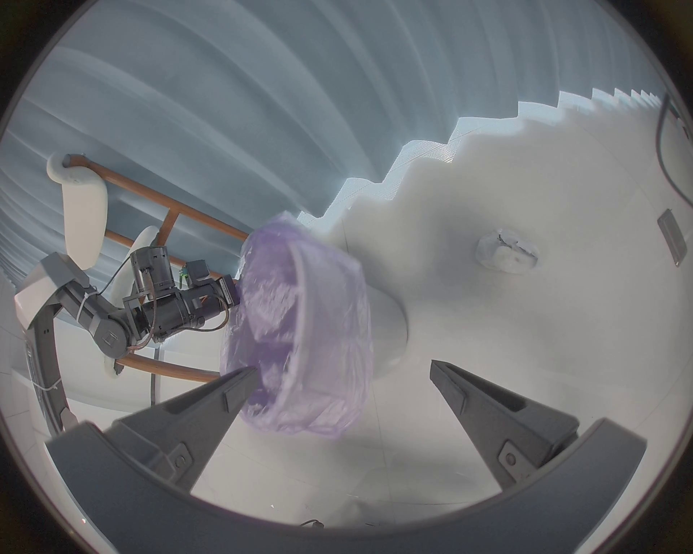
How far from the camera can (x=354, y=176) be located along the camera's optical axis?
51.8 centimetres

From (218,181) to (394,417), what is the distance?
0.68m

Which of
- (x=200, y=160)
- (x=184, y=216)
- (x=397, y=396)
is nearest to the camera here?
(x=397, y=396)

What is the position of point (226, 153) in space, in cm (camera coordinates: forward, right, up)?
(38.8, -31.6, 33.0)

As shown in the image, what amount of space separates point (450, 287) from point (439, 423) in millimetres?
236

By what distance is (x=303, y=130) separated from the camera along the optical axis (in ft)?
1.28

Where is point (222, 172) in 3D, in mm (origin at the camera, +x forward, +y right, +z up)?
(411, -334, 286)

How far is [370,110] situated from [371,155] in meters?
0.11

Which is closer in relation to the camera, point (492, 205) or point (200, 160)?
point (492, 205)

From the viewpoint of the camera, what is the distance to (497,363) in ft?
0.73

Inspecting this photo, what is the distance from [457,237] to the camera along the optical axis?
1.088ft

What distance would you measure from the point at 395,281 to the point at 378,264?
6.0 centimetres

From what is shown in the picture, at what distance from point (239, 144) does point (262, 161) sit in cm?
6.7

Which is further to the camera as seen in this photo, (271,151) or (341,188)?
(341,188)

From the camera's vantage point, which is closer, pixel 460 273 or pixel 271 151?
pixel 460 273

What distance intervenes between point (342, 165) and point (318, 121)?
0.502 ft

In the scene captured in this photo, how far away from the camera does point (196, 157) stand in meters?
0.35

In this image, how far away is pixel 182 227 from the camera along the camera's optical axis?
19.80 inches

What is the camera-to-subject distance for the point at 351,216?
20.00 inches

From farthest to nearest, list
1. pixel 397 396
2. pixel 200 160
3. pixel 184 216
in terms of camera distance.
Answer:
1. pixel 184 216
2. pixel 200 160
3. pixel 397 396

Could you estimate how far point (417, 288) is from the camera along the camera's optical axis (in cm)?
35.2

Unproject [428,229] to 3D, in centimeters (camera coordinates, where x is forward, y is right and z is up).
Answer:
(37.3, 17.8, 10.4)

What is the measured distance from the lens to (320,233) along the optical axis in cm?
56.4
